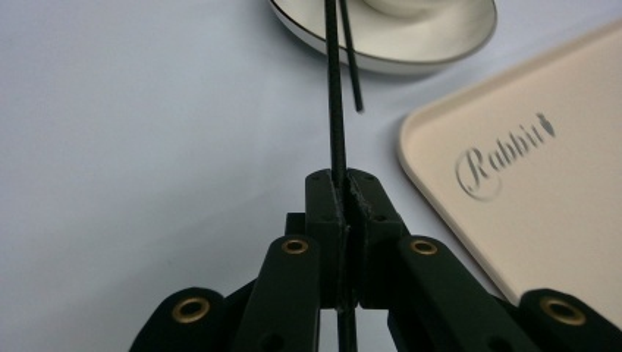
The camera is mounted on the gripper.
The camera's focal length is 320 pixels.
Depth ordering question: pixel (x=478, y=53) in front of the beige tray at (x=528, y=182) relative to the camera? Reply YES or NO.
NO.
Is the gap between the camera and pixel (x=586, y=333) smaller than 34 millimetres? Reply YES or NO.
NO.
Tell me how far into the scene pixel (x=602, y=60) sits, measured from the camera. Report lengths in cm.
28 centimetres.
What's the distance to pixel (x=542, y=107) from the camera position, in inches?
9 inches.
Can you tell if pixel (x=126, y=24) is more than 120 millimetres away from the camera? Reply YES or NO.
YES.
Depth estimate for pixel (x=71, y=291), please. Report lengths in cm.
14 centimetres.
